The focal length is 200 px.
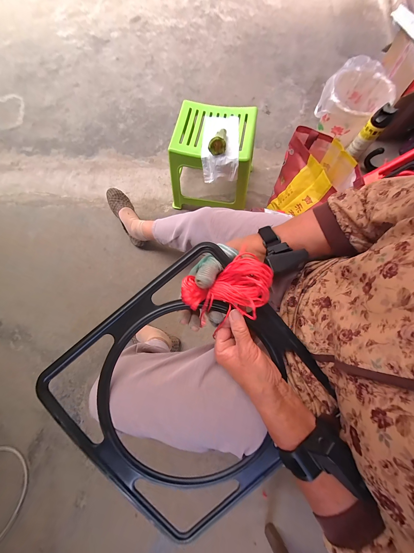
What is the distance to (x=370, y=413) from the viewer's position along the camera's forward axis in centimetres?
18.8

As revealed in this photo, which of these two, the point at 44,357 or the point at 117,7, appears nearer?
the point at 44,357

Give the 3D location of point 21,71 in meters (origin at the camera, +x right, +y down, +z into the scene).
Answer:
(-1.063, -1.169, 1.133)

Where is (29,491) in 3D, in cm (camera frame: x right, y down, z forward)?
(-63.2, 76.4, 70.4)

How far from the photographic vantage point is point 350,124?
0.771m

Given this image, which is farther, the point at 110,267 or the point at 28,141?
the point at 28,141

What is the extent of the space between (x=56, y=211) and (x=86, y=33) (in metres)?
1.133

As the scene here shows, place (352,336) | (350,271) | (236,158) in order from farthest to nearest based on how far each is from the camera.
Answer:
(236,158)
(350,271)
(352,336)

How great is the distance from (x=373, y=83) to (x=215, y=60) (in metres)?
0.792

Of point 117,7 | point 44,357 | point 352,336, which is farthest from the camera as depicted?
point 117,7

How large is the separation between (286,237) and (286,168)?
0.568 metres

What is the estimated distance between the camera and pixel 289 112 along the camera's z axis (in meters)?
0.999

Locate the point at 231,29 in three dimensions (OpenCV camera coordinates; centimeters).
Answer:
(13.4, -135.5, 108.8)

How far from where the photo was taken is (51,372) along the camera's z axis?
27.2 cm

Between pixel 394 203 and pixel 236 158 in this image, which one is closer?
pixel 394 203

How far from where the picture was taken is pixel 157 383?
0.940 ft

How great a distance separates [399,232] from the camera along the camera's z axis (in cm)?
22.0

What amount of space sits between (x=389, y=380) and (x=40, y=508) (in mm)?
1156

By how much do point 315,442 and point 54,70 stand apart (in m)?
1.918

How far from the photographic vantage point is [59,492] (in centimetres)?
71.3

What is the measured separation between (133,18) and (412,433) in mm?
2010

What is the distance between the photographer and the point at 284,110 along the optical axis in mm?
1003

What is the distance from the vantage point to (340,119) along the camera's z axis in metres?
0.765
